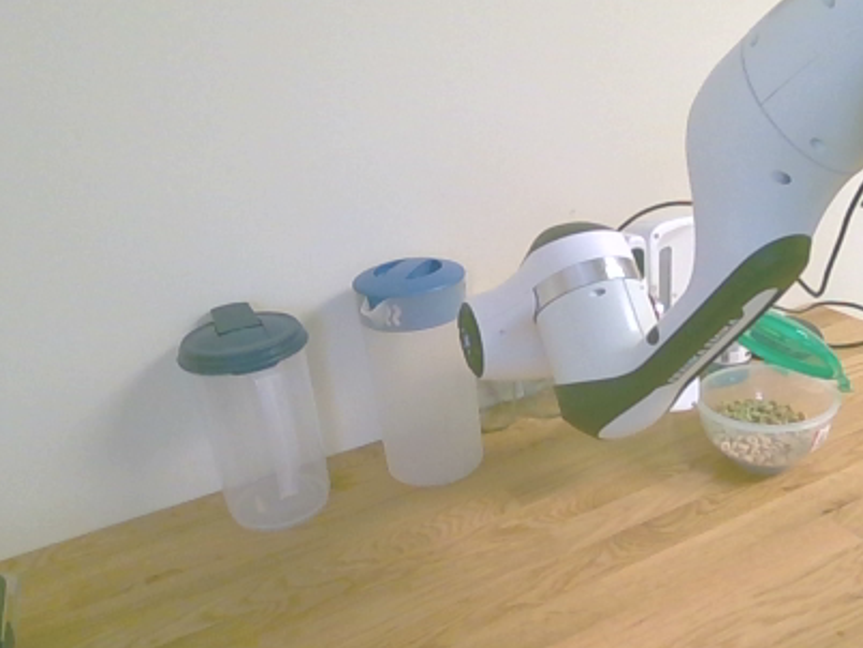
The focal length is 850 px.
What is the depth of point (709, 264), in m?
0.552
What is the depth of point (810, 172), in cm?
49.7
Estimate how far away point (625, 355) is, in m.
0.645
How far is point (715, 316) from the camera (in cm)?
56.4
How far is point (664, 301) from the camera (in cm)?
84.1
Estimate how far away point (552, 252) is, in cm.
68.6
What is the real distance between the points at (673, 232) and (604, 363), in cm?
22.7
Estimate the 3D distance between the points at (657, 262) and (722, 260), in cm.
28.6
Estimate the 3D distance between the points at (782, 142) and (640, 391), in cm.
22.1
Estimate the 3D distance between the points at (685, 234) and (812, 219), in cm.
30.5
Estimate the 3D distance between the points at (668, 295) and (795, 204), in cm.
32.6
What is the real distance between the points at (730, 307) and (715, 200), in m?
0.073
